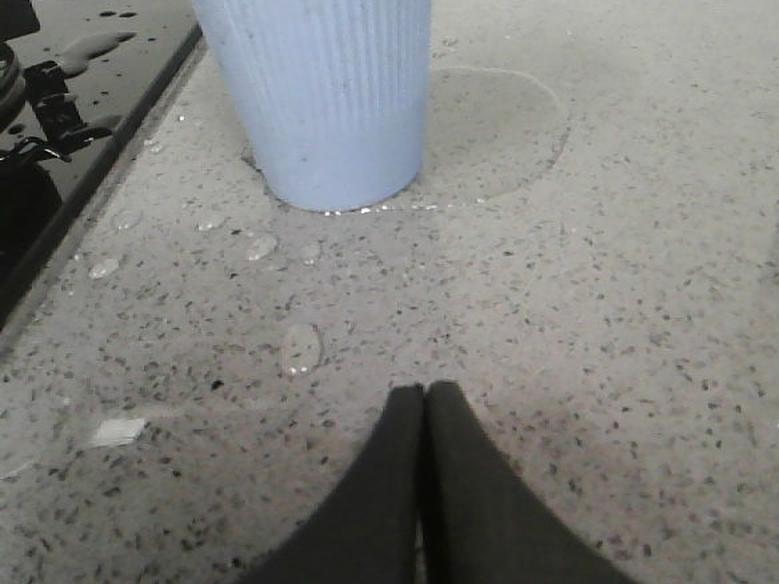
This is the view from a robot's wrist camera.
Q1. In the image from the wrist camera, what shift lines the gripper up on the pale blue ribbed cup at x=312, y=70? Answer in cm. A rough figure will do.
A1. left 3 and up 6

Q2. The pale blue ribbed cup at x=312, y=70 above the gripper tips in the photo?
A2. yes

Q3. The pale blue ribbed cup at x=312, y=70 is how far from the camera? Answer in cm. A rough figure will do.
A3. 18

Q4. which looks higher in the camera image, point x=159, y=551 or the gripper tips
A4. the gripper tips

